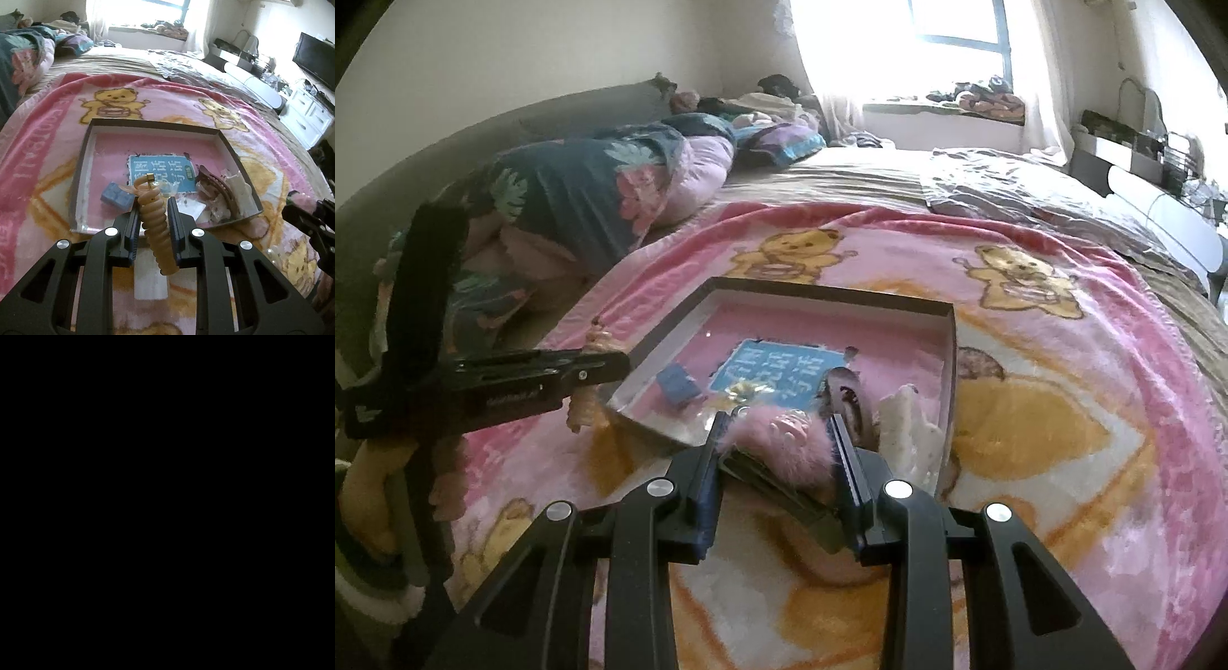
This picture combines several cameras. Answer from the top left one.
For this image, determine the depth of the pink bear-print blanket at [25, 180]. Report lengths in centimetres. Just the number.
19.2

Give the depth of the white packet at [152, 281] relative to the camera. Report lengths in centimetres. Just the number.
14.6

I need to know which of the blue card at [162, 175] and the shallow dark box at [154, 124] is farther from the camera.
shallow dark box

